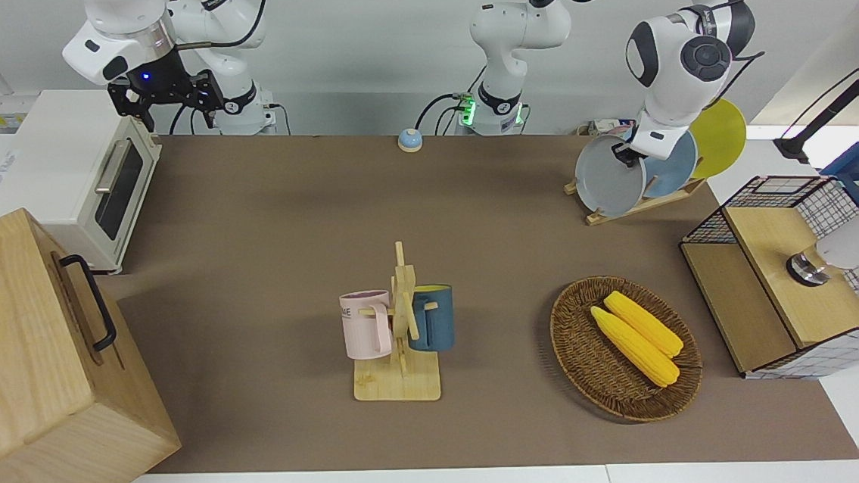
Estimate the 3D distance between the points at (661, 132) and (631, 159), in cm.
16.9
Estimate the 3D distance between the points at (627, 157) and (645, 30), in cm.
28.8
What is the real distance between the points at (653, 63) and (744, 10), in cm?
15.3
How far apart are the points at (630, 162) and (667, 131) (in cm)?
20.3
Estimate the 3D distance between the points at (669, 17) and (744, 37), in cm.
11.6
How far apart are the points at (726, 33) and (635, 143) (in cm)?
20.8
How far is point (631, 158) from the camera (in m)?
0.978
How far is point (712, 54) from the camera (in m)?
0.693
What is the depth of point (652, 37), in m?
0.761
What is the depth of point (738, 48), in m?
0.755
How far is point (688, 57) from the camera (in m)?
0.699
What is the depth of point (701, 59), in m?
0.694
